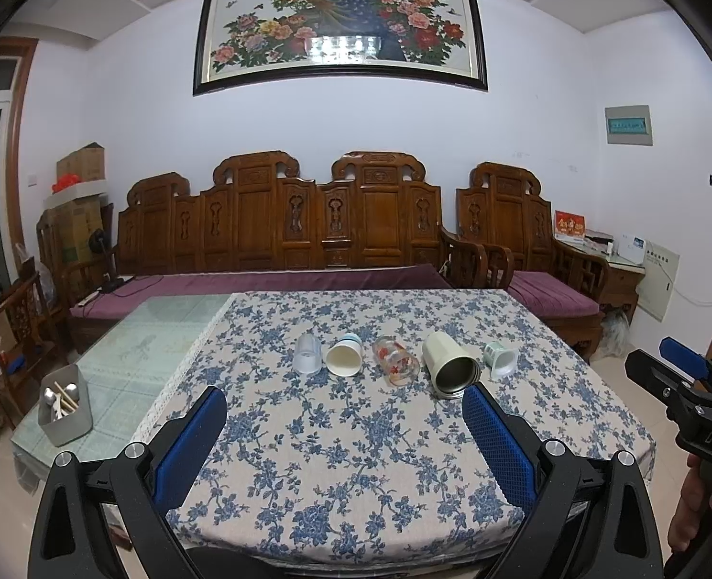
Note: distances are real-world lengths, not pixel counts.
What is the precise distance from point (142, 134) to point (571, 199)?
9.786ft

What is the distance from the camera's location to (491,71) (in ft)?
4.474

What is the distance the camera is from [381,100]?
1.450 metres

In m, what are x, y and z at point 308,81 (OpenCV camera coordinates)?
(-0.265, -1.226, 1.392)

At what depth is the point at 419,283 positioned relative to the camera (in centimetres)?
137.4

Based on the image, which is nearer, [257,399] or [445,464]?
[445,464]

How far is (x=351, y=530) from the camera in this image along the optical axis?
26.8 cm

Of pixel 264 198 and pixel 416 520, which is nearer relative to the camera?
pixel 416 520

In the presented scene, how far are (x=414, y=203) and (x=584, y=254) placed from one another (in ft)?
3.440

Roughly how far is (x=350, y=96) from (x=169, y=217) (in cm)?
132.2

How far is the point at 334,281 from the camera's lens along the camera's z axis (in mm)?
1407

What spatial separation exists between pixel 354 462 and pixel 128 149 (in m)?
2.278

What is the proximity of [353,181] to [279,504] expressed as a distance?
1557 mm

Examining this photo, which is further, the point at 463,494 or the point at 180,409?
the point at 180,409

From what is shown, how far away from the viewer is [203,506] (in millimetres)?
272

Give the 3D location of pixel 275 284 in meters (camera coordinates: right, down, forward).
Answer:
(-0.388, -0.026, 1.378)

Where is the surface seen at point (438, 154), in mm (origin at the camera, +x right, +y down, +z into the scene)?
(491, -797, 1561)

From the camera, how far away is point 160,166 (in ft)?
4.912

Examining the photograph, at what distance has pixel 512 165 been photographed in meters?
1.572

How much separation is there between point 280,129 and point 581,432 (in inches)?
72.20

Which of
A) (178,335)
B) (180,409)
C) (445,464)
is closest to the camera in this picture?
(445,464)

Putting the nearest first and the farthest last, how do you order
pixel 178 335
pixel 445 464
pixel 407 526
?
pixel 407 526 → pixel 445 464 → pixel 178 335

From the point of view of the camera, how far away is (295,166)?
1544 mm
